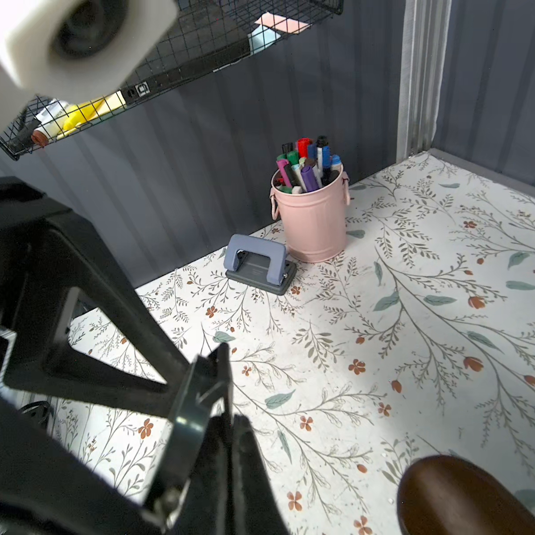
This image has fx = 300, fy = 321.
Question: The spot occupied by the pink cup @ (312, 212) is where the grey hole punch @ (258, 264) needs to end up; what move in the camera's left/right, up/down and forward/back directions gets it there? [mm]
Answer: 64 millimeters to the right, 64 millimeters up, 67 millimeters back

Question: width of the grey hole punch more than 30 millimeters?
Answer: yes

